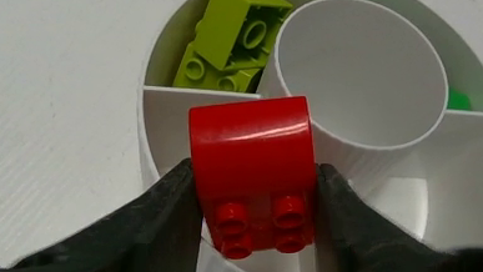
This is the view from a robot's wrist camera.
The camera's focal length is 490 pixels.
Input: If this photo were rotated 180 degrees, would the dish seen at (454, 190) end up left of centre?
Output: Yes.
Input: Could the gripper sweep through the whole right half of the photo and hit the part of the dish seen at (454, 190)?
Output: Yes.
